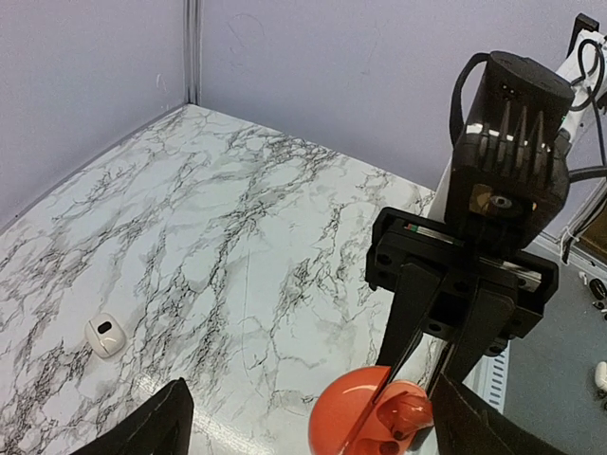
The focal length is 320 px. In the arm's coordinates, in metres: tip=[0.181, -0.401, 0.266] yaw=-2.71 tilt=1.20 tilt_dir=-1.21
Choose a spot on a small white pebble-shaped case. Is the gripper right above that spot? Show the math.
Small white pebble-shaped case: at (106, 336)
Spot straight below the gripper: (306, 409)
Offset right in the image ~ -0.200 m
Offset up in the image ~ 0.103 m
Image right, in the arm's axes = (cos(yaw), sin(yaw)) = (cos(-2.71), sin(-2.71)) = (-0.908, -0.418)
Image up, in the arm's axes = (-sin(yaw), cos(yaw)) = (0.418, -0.908)
Move = offset right * image right + offset up * image up = -0.200 * (-0.908, -0.418) + 0.103 * (0.418, -0.908) = (0.225, -0.010) m
Target = tip + move = (0.181, -0.401) + (0.225, -0.010) = (0.406, -0.411) m
Length of the move = sqrt(0.225**2 + (-0.010)**2) = 0.225 m
Lined up (within 0.02 m)? 0.225 >= 0.02, so no
